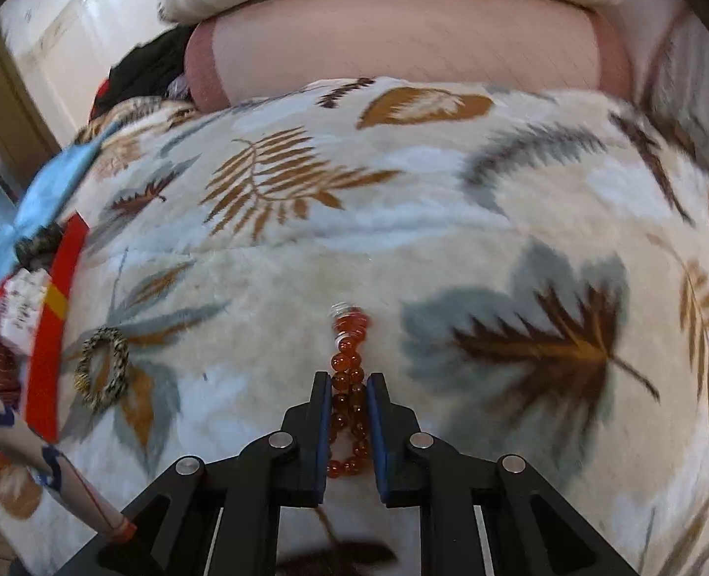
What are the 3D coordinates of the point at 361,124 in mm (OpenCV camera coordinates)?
(7, -150, 248)

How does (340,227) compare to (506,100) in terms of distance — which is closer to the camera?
(340,227)

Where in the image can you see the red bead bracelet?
(347,357)

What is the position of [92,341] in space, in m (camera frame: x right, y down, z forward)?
(-0.189, 0.036, 0.155)

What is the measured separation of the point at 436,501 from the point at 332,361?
3.08 inches

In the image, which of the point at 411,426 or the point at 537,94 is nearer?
the point at 411,426

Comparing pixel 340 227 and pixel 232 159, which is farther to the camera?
pixel 232 159

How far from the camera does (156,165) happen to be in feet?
0.965

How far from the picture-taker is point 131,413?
12.6 cm

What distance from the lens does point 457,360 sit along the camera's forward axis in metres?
0.124

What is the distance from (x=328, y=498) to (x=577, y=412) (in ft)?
0.377

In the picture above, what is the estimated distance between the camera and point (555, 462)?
9.1 cm

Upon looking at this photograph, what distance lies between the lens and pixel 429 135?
227 millimetres

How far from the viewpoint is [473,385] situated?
117mm

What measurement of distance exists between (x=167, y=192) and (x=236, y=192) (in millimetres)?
90

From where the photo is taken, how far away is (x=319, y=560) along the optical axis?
3.24 inches

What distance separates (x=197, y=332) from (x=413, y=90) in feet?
1.092

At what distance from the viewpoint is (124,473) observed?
105 millimetres
